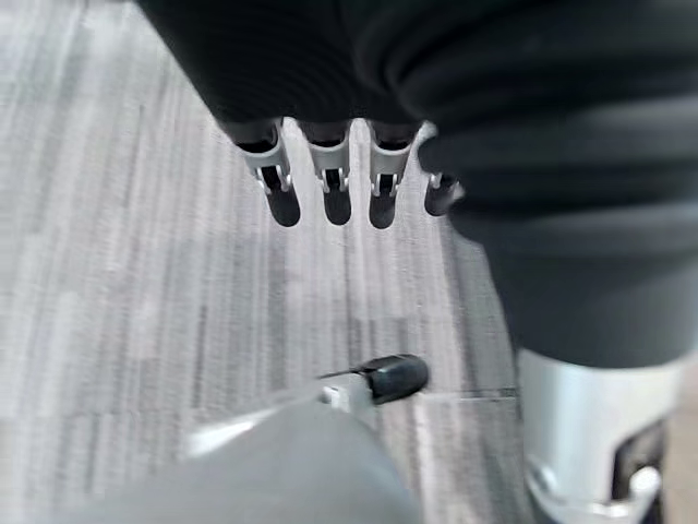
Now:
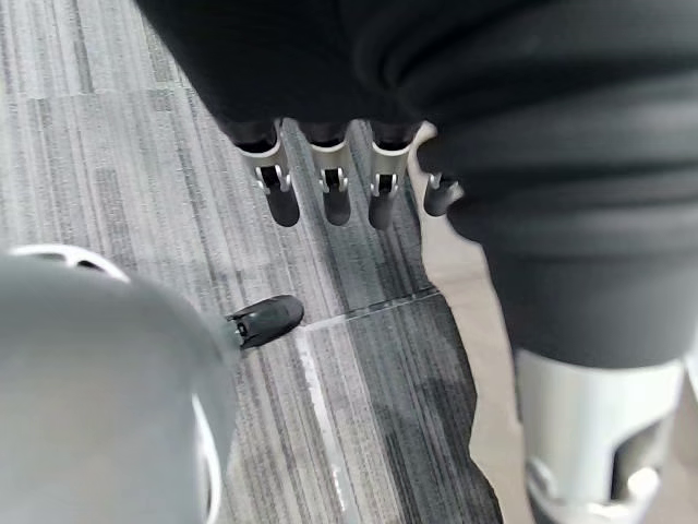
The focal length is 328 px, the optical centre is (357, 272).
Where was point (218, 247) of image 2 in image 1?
[357, 291]
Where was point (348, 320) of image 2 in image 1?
[474, 400]
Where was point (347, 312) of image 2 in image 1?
[474, 390]
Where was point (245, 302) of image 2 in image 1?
[374, 354]
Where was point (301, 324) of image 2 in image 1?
[422, 391]
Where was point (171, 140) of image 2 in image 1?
hidden
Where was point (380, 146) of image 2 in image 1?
on the gripper
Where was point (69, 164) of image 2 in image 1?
[251, 195]
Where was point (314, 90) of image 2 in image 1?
on the gripper
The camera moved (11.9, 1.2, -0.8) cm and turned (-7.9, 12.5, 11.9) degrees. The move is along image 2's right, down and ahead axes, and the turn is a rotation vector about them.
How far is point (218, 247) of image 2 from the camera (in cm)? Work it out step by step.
Same point in image 1: (357, 291)
Lens distortion: small
Without the rotation = (357, 291) rotated by (7.9, -12.5, -11.9) degrees = (284, 253)
Shift in x = 284 - 218 = 66 px
Pixels from centre = 284 - 357 = -73 px
Depth = (focal length · move right - pixels from centre · move ahead) / shift = (328 · 11.9 - (-73) · (-0.8)) / 66 = (3903.2 - 58.4) / 66 = 3844.8 / 66 = 58.3 cm
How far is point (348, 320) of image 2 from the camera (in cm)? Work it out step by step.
Same point in image 1: (474, 400)
Lens distortion: small
Without the rotation = (474, 400) rotated by (7.9, -12.5, -11.9) degrees = (412, 328)
Shift in x = 412 - 348 = 64 px
Pixels from centre = 412 - 357 = 55 px
Depth = (focal length · move right - pixels from centre · move ahead) / shift = (328 · 11.9 - 55 · (-0.8)) / 64 = (3903.2 - (-44)) / 64 = 3947.2 / 64 = 61.7 cm
